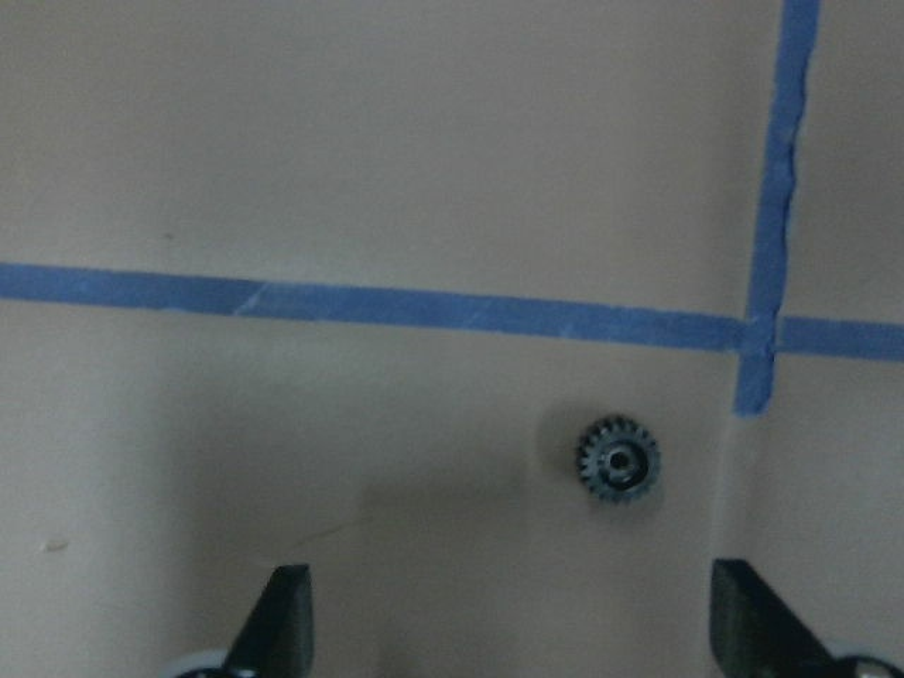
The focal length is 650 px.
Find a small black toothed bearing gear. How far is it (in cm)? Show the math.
Pixel: (616, 451)
Endpoints: (593, 494), (642, 426)
Size in pixels = √((642 − 593)² + (494 − 426)²) = 84 px
Physical size ≈ 2.3 cm
Distance = focal length × physical size / size in pixels = 650 × 2.3 / 84 = 17.8 cm
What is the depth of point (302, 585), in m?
0.138
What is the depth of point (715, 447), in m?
0.180
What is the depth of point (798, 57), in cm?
17.3
